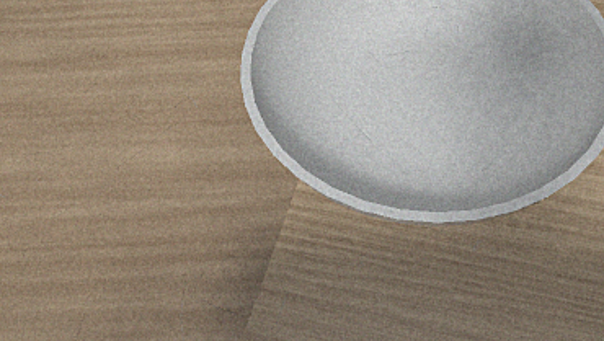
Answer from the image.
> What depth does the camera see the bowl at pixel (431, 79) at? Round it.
Roughly 25 centimetres.
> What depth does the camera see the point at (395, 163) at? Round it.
Around 23 centimetres.
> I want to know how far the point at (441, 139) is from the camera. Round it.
It's about 23 centimetres away.
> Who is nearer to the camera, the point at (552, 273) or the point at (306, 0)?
The nearer one is the point at (552, 273).
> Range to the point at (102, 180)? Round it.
Looks like 24 centimetres.
